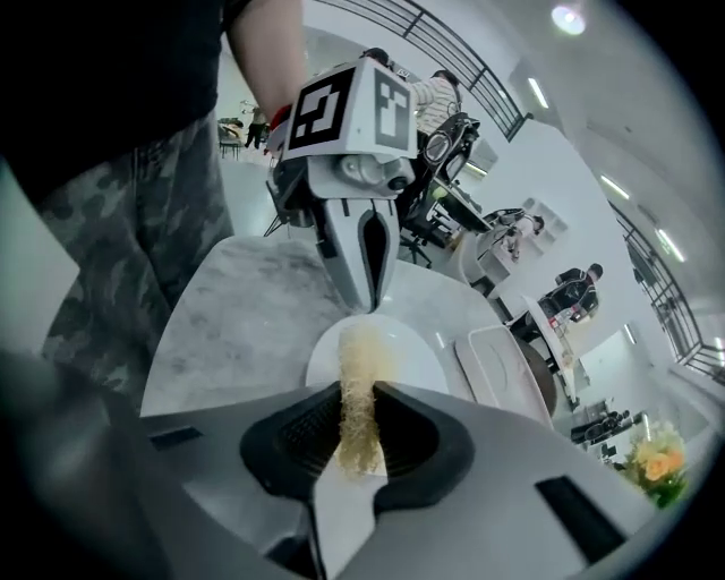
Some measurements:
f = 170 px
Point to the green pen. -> There isn't a green pen in this view.
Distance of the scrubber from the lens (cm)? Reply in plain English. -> Relative to the camera, the scrubber sits at a depth of 10.1 centimetres.
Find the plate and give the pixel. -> (418,360)
